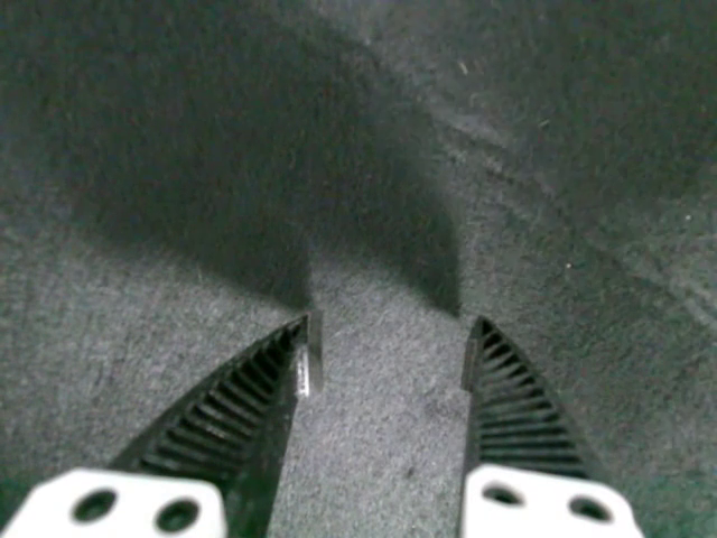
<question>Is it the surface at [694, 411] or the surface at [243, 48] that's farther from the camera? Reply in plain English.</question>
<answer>The surface at [694, 411] is the farther one.</answer>
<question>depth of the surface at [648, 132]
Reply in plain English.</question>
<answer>13.3 cm, roughly.</answer>
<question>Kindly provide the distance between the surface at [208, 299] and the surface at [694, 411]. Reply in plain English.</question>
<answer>roughly 14.3 cm</answer>
